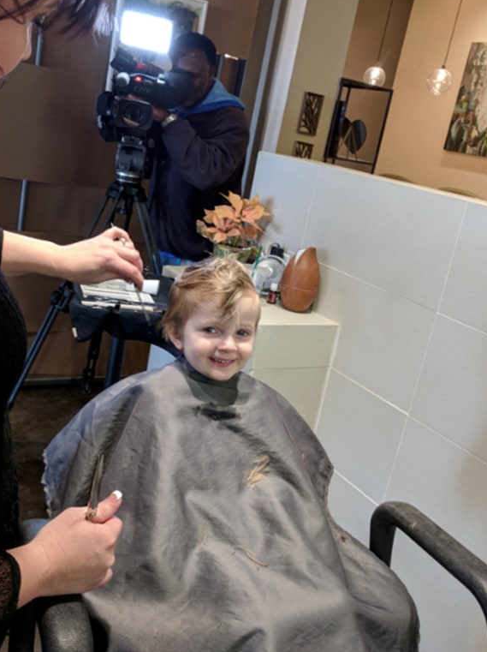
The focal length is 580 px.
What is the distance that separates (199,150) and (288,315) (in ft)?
2.24

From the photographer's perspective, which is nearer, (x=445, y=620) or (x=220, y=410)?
(x=220, y=410)

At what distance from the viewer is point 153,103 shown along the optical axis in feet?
6.57

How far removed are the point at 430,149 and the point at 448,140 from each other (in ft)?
0.64

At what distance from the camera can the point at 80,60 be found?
2.22 m

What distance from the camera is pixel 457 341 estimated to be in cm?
154

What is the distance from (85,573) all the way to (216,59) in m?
2.00

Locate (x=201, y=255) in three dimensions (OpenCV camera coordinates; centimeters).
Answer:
(-17, -28, 232)

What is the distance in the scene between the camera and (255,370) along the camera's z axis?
1.78 meters

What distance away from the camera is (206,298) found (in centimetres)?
125

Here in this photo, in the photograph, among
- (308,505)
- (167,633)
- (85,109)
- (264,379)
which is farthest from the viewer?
(85,109)

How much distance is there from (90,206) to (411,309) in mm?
1467

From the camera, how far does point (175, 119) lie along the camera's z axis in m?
2.04

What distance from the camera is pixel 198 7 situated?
2.31 meters

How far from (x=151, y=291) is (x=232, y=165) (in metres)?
0.70

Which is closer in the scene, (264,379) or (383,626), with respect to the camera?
(383,626)

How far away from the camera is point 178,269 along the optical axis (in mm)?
2140

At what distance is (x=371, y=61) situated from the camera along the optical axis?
194 inches

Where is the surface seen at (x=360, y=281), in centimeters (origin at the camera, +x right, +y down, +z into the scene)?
(37, -14, 182)

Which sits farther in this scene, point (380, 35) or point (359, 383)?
point (380, 35)

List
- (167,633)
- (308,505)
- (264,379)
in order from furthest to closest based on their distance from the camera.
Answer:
(264,379) → (308,505) → (167,633)

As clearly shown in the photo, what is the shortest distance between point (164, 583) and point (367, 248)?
1.16 m

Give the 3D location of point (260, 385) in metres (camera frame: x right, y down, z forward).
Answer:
(0.04, 0.14, 1.41)
